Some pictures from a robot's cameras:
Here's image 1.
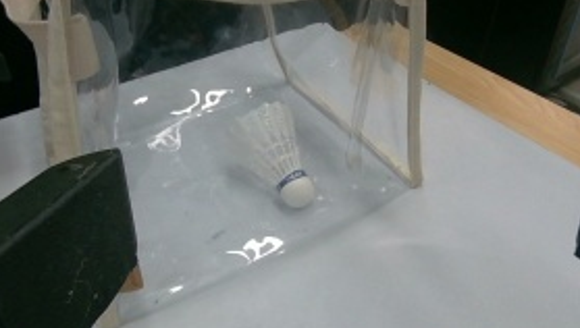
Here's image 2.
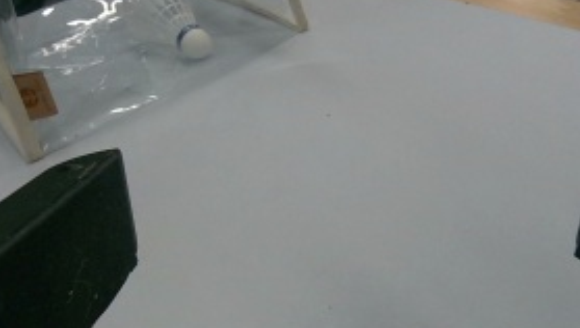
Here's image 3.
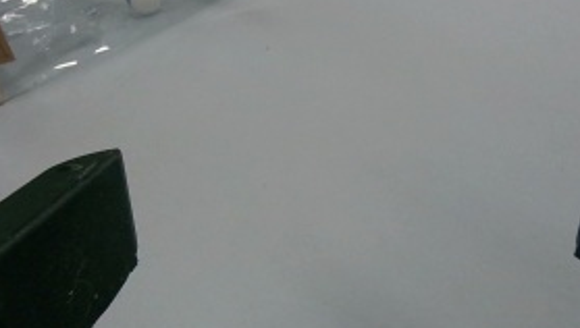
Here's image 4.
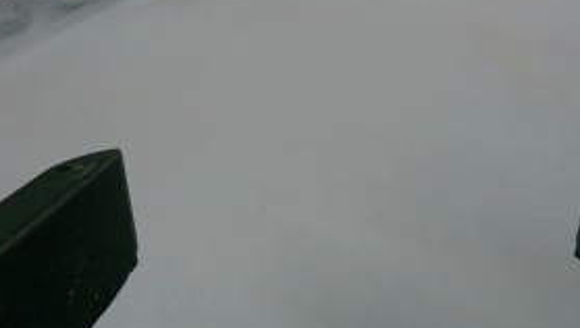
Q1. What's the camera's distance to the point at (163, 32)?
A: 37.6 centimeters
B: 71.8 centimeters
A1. A

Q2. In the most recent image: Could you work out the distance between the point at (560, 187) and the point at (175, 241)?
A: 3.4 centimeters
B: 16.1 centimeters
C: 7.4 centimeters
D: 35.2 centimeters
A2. B

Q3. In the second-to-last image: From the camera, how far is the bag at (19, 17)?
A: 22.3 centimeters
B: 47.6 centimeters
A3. B

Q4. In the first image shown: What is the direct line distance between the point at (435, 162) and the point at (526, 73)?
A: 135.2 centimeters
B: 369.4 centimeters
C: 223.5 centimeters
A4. A

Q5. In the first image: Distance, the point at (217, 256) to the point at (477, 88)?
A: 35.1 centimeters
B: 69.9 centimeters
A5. A

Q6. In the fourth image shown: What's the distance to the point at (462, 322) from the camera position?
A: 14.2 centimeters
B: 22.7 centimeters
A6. A

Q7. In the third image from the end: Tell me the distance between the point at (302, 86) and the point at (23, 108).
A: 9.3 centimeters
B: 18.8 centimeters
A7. B

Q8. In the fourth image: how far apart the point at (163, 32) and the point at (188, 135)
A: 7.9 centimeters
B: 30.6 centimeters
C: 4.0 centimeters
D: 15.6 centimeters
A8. D

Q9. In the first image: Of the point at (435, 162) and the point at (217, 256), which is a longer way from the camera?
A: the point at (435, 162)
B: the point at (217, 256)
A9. A

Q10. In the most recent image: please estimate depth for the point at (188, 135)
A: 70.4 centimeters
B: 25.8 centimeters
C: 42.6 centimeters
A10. B

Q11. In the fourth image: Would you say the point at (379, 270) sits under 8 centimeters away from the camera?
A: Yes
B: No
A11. B

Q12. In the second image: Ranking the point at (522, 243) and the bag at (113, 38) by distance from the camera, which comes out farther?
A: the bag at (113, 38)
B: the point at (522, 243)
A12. A

